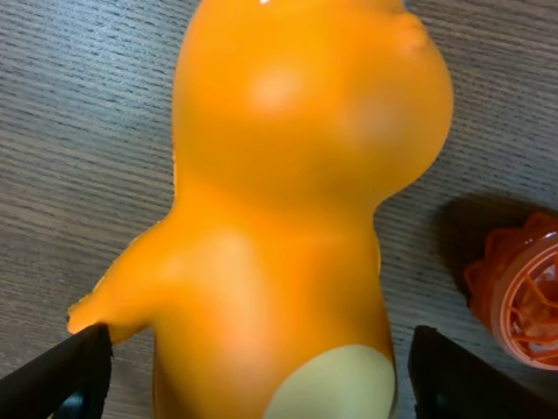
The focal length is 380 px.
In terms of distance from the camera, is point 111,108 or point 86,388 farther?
point 111,108

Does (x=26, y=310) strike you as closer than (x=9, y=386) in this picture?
No

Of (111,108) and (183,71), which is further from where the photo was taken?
(111,108)

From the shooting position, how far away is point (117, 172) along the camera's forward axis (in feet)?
0.439

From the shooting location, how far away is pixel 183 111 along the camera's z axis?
7.6cm

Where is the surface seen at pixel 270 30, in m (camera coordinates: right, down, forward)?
(-0.002, -0.031, 0.065)

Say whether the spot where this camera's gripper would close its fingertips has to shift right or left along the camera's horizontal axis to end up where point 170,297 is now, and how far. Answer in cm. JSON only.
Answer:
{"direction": "left", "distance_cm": 1.9}

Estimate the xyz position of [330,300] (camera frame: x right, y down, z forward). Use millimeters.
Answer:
(11, 19, 79)

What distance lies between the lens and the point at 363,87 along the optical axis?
0.065m

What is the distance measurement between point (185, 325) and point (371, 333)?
4.1 centimetres

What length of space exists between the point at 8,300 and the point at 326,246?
0.139 metres

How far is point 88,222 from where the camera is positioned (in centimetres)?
13.8

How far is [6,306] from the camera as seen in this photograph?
14.7 cm

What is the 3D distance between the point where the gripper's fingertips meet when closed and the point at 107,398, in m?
0.107

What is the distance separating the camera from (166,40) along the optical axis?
0.123 metres

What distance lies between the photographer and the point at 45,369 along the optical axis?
0.067 m

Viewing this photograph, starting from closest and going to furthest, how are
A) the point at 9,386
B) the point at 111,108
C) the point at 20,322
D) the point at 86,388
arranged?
the point at 9,386 → the point at 86,388 → the point at 111,108 → the point at 20,322

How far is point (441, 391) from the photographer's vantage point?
0.264ft

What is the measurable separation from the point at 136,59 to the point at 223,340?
9.7 centimetres

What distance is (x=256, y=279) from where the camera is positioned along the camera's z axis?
3.06 inches

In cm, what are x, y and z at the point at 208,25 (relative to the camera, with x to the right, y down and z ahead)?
(-1.3, -3.5, 7.1)

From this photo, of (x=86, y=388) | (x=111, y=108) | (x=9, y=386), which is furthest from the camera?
(x=111, y=108)

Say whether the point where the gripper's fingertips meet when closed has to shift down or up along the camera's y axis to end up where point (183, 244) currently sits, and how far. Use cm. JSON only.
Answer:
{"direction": "up", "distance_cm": 2.6}

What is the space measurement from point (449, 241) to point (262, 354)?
0.097m

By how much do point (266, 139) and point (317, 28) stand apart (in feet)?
0.067

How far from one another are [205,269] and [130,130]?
7.3cm

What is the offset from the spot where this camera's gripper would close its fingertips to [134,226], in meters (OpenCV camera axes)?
(-0.049, -0.028, 0.044)
